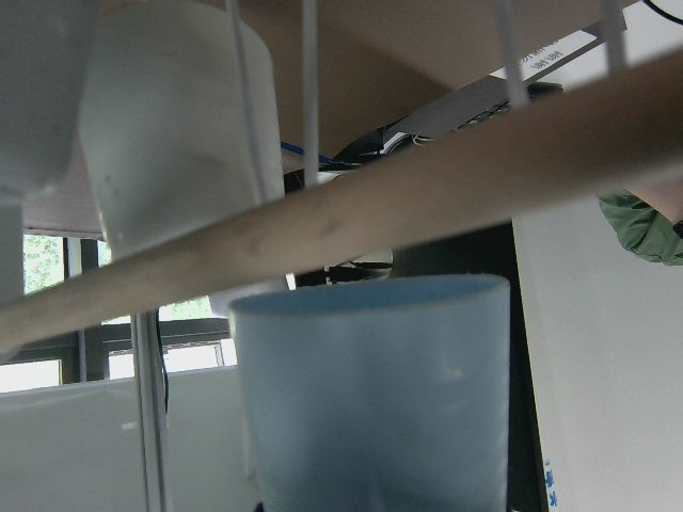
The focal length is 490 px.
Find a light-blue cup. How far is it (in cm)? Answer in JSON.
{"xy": [376, 379], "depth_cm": 10.1}
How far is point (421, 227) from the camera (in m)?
0.067
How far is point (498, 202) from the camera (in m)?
0.060
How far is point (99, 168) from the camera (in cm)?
15.8
